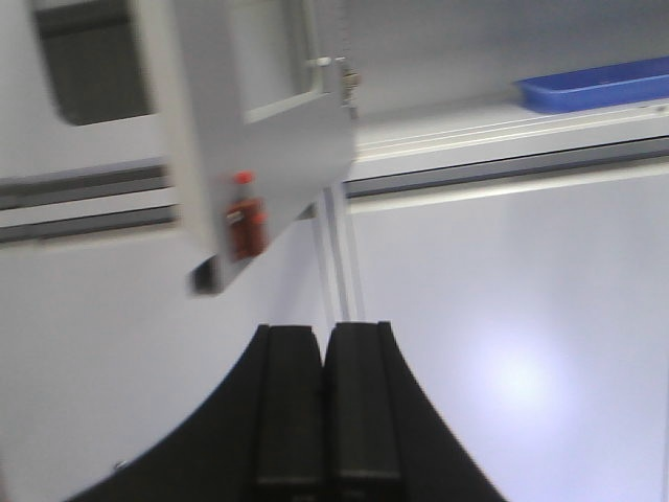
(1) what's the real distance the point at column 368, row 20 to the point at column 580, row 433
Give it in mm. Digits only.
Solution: 846
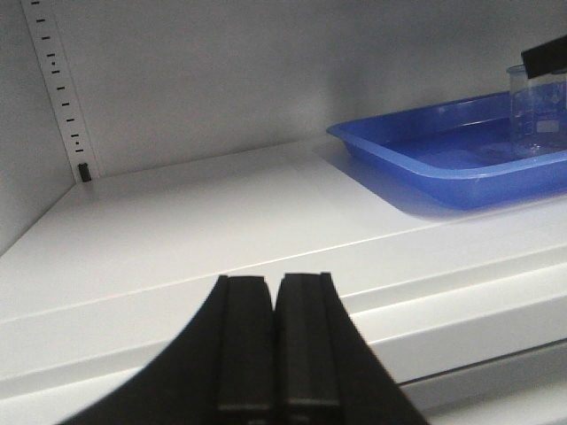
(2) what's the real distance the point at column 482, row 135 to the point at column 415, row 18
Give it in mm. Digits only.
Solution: 224
